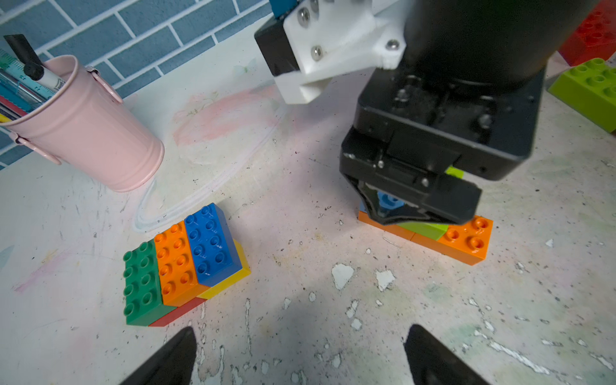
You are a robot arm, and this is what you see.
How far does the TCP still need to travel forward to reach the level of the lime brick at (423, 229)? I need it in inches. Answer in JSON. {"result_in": 3.1}
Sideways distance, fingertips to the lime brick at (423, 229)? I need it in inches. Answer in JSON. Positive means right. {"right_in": 3.7}
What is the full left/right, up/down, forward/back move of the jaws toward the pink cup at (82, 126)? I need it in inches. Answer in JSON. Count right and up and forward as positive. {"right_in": -8.9, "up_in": 2.2, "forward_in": 6.9}
